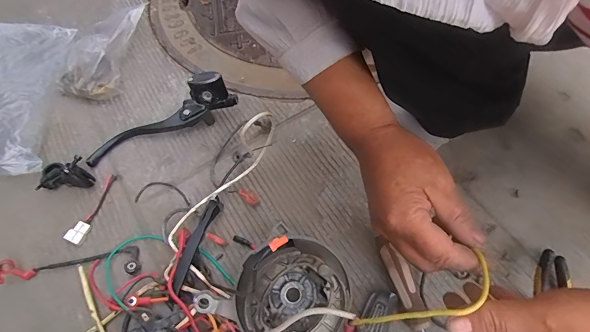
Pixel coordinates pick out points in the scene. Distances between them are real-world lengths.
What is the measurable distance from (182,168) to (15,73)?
0.309 m

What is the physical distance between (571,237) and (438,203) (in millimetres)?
304

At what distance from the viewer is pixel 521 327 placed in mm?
218

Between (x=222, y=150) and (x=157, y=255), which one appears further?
(x=222, y=150)

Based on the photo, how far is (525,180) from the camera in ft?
1.612

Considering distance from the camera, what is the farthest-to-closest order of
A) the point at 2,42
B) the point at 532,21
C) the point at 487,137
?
the point at 2,42, the point at 487,137, the point at 532,21

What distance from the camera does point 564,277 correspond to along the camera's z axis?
0.407 metres

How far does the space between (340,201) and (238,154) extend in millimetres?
156

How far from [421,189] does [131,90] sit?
0.523 metres

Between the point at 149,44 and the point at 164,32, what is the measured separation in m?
0.038

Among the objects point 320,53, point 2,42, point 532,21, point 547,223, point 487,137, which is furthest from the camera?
point 2,42

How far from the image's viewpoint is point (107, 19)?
2.223 feet

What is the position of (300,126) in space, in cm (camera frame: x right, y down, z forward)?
(0.9, -6.1, 55.7)

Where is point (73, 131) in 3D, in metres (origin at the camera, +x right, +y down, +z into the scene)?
(-0.350, -0.054, 0.569)

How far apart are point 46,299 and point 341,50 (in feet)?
1.508

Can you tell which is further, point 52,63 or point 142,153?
point 52,63

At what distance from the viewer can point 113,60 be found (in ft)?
2.009

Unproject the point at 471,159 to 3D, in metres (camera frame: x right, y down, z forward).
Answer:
(0.250, -0.009, 0.510)

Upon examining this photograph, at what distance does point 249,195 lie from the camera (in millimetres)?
485

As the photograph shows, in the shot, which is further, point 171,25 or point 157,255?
point 171,25

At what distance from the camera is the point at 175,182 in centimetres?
51.9

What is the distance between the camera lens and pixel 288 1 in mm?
287

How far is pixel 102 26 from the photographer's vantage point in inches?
26.47
